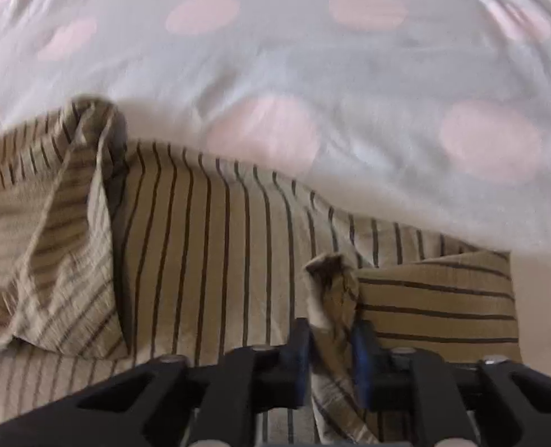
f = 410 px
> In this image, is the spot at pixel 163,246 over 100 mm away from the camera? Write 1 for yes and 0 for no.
1
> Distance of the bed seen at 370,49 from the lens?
310 mm
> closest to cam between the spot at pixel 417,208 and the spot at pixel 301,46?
the spot at pixel 417,208
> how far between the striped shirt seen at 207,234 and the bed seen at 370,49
201 mm
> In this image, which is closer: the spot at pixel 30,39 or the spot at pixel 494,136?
the spot at pixel 494,136
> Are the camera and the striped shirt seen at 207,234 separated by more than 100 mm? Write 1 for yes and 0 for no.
1
